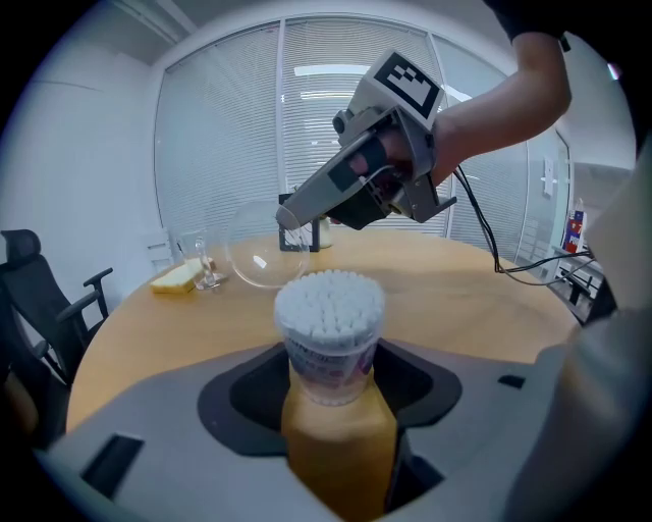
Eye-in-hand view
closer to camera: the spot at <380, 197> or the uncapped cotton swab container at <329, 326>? The uncapped cotton swab container at <329, 326>.
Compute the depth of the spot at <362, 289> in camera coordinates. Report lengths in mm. 73 mm.
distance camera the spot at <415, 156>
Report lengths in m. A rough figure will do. 0.09 m.
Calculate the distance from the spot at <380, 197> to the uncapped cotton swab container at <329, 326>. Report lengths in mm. 161 mm.
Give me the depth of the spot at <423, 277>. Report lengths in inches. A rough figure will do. 10 in.
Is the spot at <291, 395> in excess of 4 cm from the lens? Yep.
